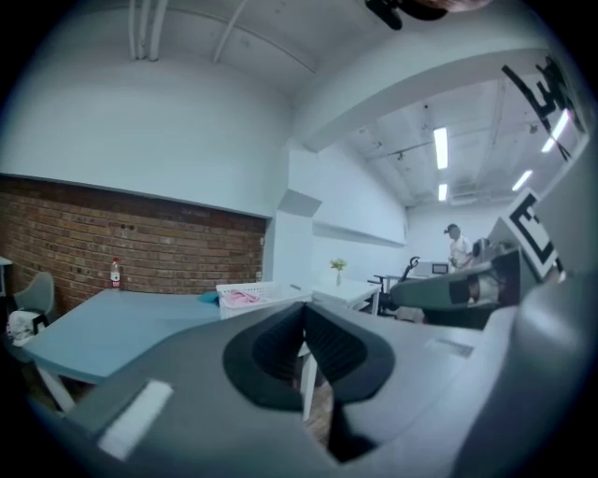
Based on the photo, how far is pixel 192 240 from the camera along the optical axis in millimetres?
901

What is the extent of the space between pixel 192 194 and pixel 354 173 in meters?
2.397

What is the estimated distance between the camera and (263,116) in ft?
3.961

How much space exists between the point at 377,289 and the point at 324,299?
785 mm

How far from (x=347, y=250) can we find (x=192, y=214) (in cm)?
204.3

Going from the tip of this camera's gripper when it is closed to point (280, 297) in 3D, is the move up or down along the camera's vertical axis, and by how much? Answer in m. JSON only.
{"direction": "down", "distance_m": 0.285}

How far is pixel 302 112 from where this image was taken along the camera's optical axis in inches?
51.14

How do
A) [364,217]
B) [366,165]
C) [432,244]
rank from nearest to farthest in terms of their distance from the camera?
[364,217]
[366,165]
[432,244]

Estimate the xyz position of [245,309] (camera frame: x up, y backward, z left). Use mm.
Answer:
(-222, -373, 164)

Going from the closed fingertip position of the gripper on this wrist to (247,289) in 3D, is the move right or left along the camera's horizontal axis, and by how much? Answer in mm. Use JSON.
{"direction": "left", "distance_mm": 263}

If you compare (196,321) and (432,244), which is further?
(432,244)

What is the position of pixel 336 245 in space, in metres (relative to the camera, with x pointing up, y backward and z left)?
(-0.151, -2.014, -0.526)

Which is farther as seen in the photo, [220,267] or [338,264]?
[338,264]

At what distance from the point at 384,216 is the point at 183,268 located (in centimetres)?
373.4

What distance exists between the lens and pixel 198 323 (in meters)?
0.535

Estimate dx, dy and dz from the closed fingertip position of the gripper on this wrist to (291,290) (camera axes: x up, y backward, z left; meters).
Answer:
(-0.224, -0.557, 0.051)

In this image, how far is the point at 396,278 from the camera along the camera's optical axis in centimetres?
212.2

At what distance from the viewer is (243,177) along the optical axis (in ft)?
3.482

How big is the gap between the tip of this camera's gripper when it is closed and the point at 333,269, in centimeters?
190.0

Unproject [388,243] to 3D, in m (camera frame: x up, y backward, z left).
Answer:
(-0.228, -3.441, -2.353)

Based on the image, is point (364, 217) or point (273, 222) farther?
point (364, 217)

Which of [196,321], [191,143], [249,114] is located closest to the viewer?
[196,321]

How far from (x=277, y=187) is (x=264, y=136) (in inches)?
22.74

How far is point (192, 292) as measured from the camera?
859 mm

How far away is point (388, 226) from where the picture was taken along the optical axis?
3.229 meters

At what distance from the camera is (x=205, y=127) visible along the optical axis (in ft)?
2.780

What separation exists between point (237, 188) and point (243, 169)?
0.589 feet
